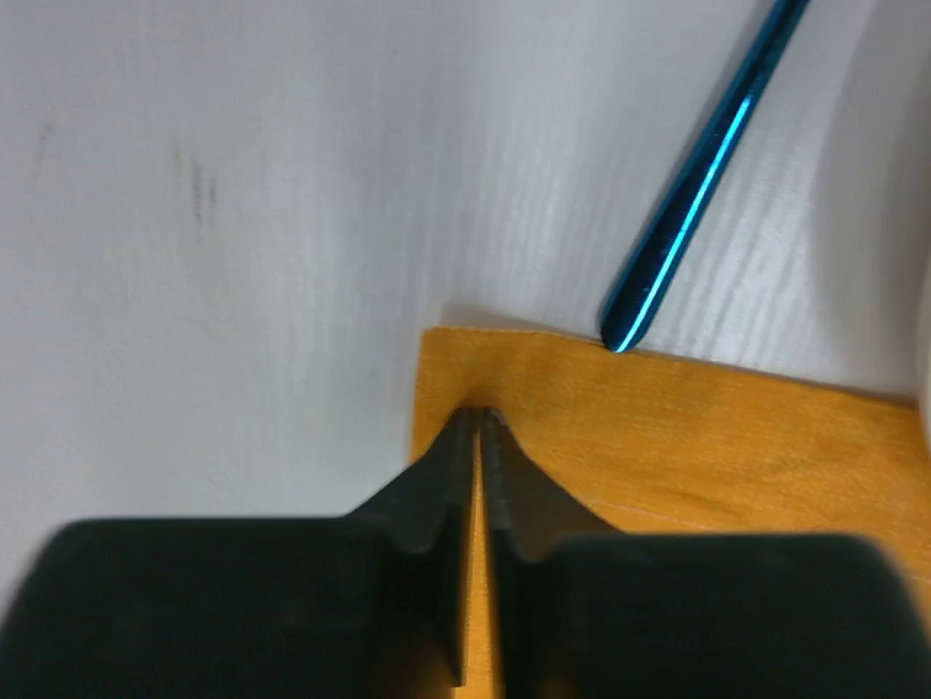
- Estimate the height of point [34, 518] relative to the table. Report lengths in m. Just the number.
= 0.000
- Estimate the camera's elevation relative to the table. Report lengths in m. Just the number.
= 0.124
